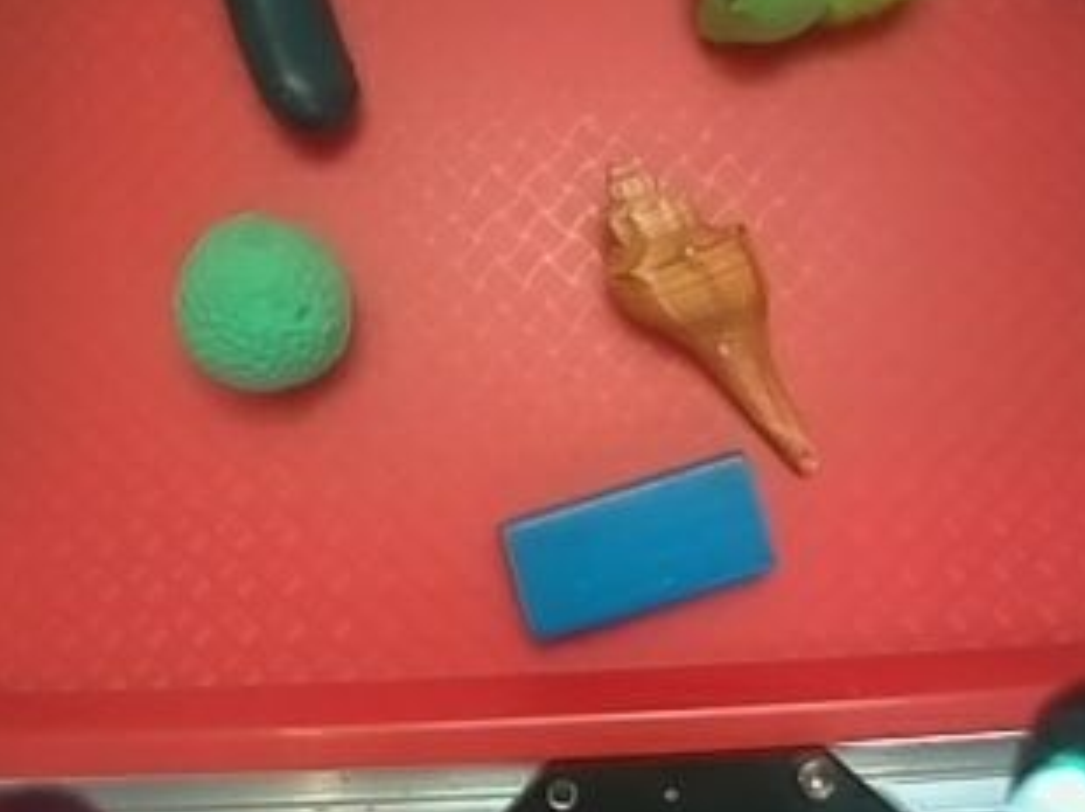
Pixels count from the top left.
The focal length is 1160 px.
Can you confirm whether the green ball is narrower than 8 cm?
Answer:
yes
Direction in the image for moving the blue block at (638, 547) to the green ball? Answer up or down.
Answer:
up
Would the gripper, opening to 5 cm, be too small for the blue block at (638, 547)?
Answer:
no
